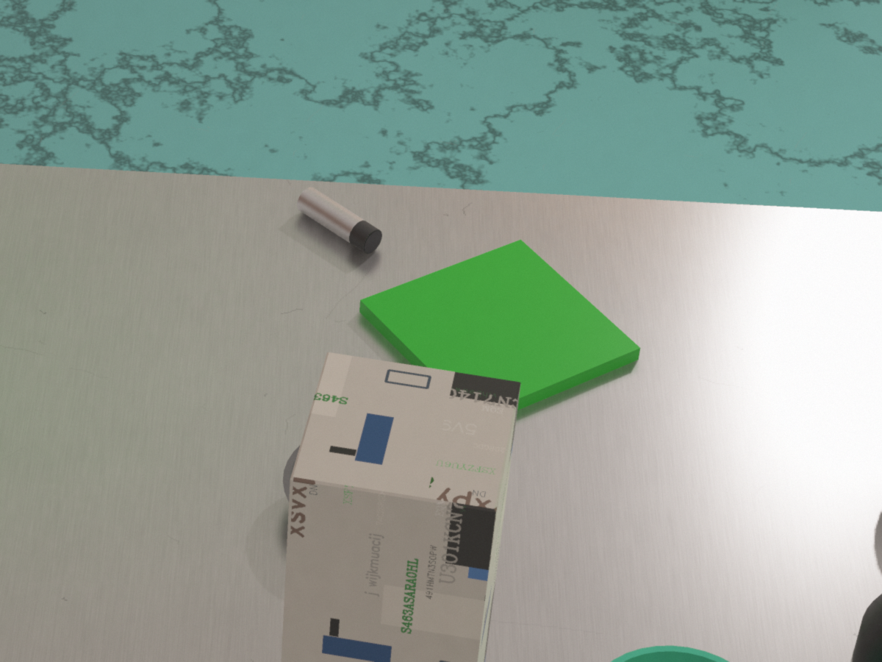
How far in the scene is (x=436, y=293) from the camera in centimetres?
124.5

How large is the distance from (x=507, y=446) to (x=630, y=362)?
0.371m

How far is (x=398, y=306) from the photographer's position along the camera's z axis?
4.050ft

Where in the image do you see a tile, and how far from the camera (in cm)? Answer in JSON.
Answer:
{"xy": [501, 324], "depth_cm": 123.0}

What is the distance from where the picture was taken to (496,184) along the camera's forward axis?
2393 mm

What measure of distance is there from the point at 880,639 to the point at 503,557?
9.81 inches

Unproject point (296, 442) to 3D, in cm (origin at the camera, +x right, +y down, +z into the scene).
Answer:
(-6.9, 5.3, 116.3)

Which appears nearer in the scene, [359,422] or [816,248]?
[359,422]

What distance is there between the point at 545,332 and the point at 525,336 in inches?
0.45

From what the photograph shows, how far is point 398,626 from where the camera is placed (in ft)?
2.888

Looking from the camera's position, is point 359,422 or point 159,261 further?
point 159,261

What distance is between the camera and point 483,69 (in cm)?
254.7

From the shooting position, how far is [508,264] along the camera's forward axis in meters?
1.268

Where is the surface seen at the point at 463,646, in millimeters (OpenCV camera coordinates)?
(8, 114, 882)

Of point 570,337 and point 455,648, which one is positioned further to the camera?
point 570,337

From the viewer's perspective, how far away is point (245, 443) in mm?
1159

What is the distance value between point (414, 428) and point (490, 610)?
0.387ft

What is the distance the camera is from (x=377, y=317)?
4.025ft
